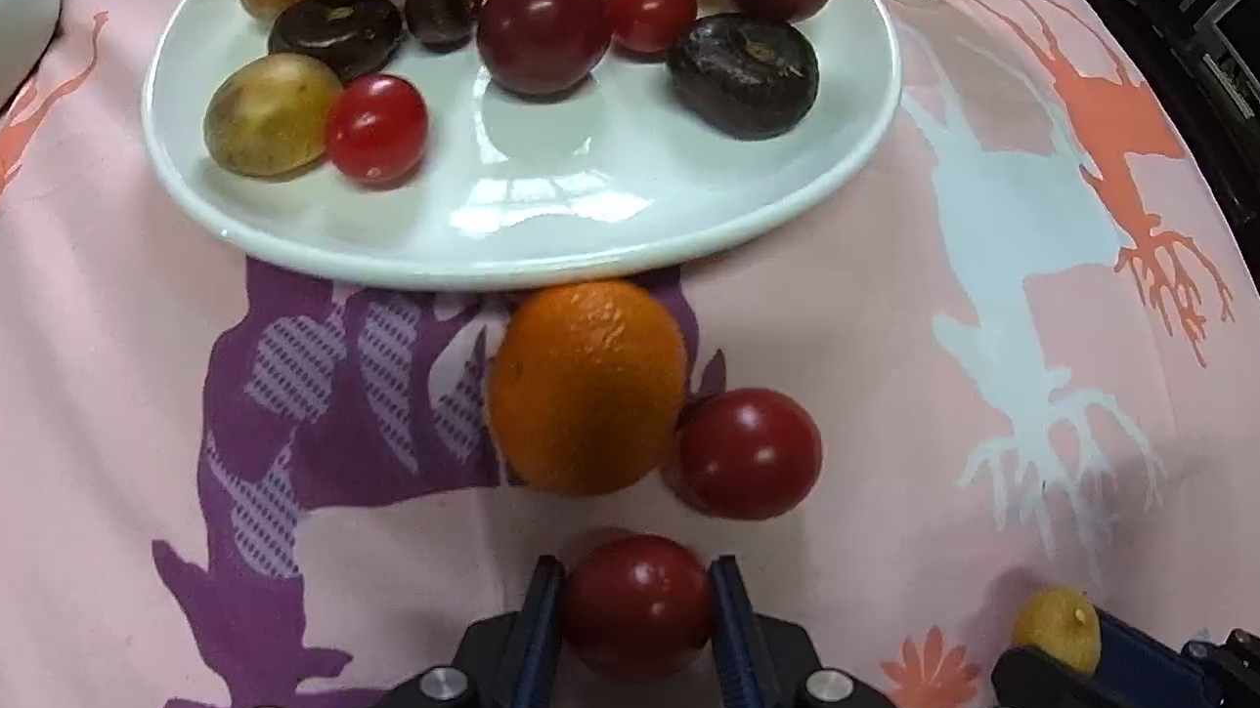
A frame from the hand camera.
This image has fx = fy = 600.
If you stood behind the lens, would the small yellow fruit at 1060,620 be on your right compared to the red fruit at 635,603?
=> Yes
Explaining to a person looking back at the camera: is the small yellow fruit at 1060,620 on their right or left relative to the orange fruit at 586,387?
=> Left
If pixels are streamed from the bottom row upward, does the small yellow fruit at 1060,620 arrive before the orange fruit at 586,387?
=> Yes
If you index the photo as a matrix with rows counted from the top, does the small yellow fruit at 1060,620 sit in a later row than the orange fruit at 586,387?
=> Yes
